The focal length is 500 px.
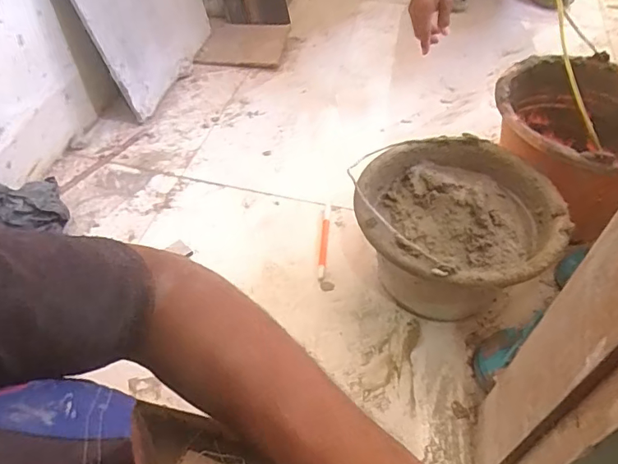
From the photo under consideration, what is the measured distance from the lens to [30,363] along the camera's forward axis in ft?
0.840

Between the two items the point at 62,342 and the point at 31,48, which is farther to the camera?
the point at 31,48

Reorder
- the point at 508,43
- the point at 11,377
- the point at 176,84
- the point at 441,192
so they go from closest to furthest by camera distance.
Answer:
the point at 11,377, the point at 441,192, the point at 176,84, the point at 508,43

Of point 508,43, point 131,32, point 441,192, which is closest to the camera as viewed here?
point 441,192

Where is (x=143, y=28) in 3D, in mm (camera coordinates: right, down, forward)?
(-307, -378, 946)

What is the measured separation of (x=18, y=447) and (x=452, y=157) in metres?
0.614

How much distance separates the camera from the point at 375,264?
0.744 m

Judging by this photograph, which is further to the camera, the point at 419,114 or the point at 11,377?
the point at 419,114

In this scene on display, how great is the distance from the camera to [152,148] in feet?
3.056

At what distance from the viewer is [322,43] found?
3.885ft

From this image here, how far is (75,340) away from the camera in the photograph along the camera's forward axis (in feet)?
0.884

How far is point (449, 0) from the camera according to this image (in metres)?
0.924

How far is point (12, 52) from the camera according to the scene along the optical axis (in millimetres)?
768

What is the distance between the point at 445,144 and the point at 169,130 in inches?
20.85

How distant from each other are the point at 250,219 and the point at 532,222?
422mm

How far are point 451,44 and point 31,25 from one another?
85.1 cm

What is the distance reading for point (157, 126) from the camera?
3.159ft

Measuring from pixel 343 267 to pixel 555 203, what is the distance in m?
0.299

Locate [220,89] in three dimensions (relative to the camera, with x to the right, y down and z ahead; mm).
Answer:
(-185, -299, 1061)

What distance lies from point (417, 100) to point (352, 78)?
161mm

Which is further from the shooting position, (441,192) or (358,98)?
(358,98)

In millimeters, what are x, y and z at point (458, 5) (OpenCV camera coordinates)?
(371, -560, 1239)

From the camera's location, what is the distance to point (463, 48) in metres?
1.158
